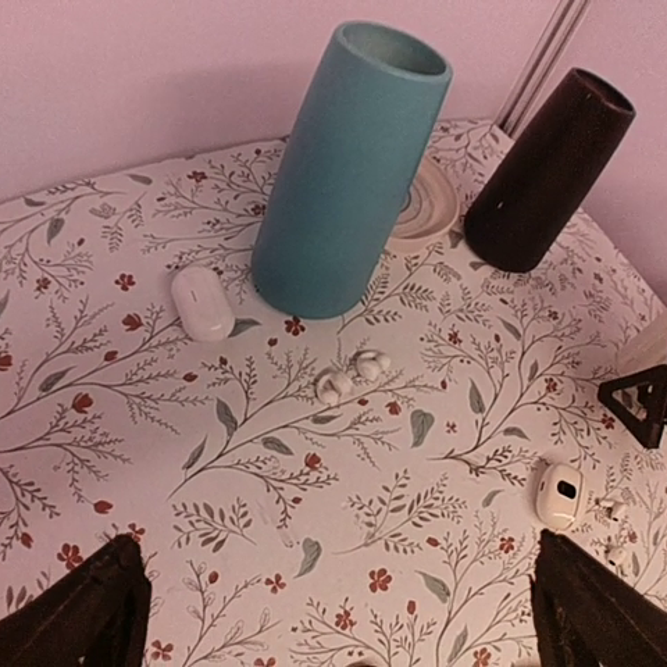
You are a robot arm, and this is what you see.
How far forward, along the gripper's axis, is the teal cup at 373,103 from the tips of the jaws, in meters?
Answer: 0.192
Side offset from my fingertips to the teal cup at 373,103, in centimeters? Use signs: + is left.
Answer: -1.7
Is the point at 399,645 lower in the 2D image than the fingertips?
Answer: yes
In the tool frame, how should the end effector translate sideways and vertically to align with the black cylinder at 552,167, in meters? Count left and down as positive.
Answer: [-0.188, -0.053]
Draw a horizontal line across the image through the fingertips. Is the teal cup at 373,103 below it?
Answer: no
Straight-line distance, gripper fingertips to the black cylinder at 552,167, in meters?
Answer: 0.391
